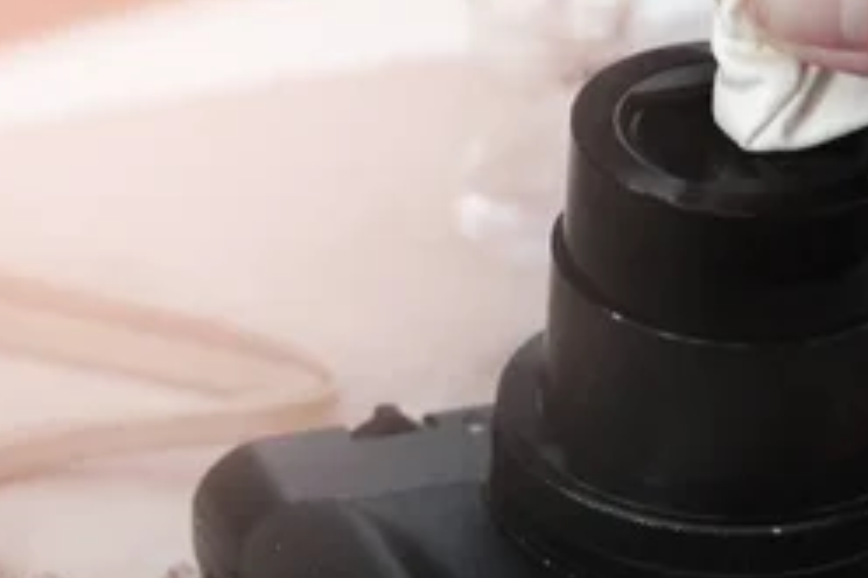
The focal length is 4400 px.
How far is it from the camera lens located at (715, 341) over to the black camera located at (610, 495)?
Answer:
0.025 m.
Tell me the distance between the camera and the camera lens located at (715, 341).
Answer:
0.510 m.
Could you estimate how far the black camera located at (610, 495) is from the camera?
Answer:
0.521 m.
